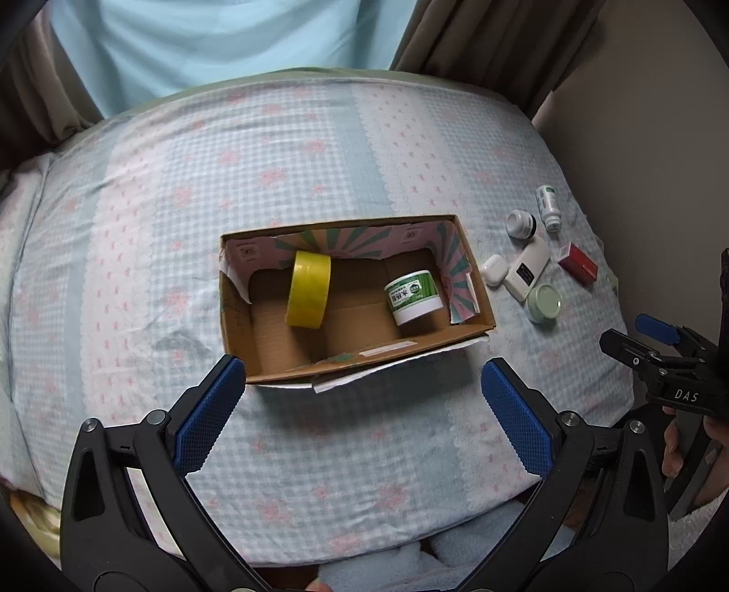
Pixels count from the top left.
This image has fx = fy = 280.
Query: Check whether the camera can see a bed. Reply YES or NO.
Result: YES.
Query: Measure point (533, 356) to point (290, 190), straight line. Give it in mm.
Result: 487
